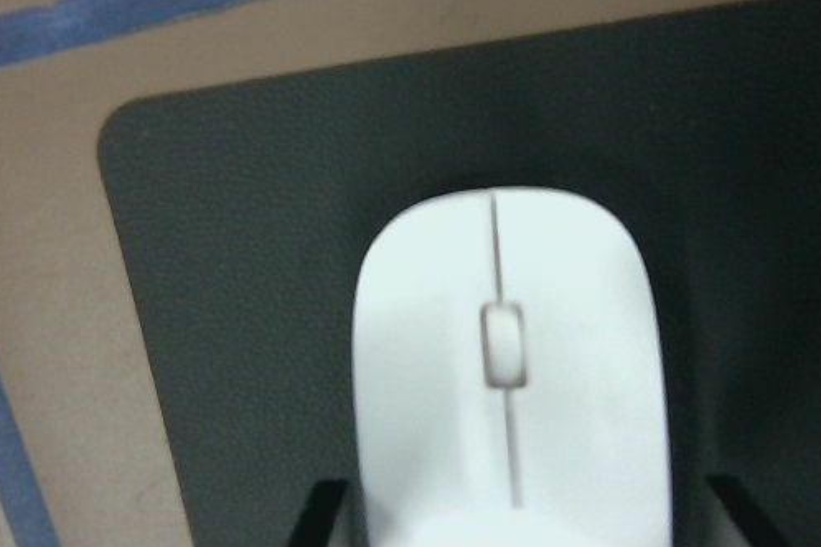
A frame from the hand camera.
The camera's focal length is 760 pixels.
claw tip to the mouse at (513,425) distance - 1.1 in
